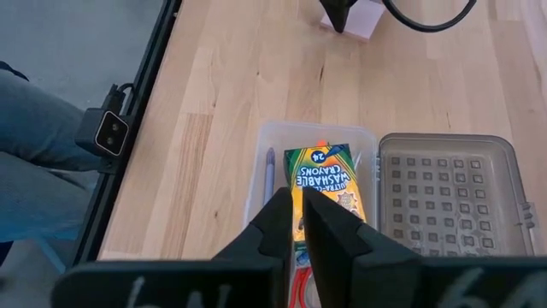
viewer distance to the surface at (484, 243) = 299 millimeters
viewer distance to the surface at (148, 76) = 396 millimeters
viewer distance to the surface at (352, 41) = 409 millimeters
